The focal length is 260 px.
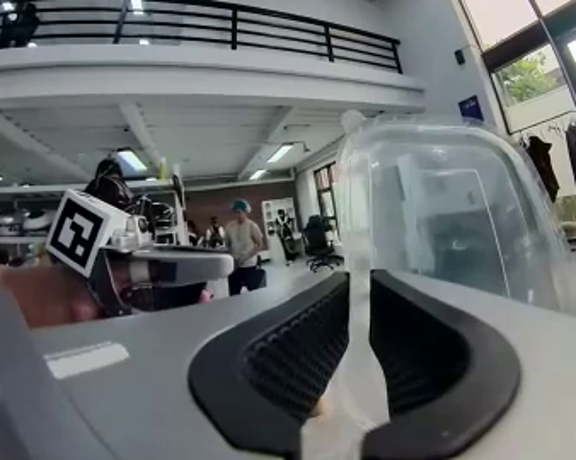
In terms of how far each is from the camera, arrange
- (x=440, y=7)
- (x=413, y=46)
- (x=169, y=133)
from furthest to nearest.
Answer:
1. (x=169, y=133)
2. (x=413, y=46)
3. (x=440, y=7)

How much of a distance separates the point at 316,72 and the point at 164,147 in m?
3.097

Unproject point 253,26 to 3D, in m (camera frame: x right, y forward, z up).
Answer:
(-0.578, 2.547, 2.389)

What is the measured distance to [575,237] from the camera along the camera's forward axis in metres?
1.842

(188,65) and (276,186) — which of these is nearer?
(188,65)

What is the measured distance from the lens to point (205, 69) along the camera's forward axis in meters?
2.200

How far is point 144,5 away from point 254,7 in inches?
53.27

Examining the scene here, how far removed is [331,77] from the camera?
8.433 ft

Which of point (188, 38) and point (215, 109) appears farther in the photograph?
point (215, 109)

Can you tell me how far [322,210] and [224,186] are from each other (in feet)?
7.640

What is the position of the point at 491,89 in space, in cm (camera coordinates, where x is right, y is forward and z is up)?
(245.6, 214.2, 160.5)

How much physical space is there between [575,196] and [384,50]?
11.245 feet

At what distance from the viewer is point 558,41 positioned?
121.6 cm

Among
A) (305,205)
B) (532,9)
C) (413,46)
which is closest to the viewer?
(532,9)

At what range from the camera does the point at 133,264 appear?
0.823 feet

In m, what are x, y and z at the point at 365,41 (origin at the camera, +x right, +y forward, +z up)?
(1.040, 2.986, 2.757)

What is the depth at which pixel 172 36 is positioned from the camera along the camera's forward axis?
2.274m

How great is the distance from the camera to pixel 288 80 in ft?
8.051

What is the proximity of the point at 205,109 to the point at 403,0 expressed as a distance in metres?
3.628

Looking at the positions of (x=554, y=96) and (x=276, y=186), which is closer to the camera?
(x=554, y=96)

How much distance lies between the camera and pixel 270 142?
446.2 cm

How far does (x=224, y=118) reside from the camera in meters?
3.487

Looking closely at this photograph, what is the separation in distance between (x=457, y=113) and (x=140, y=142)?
14.915 ft
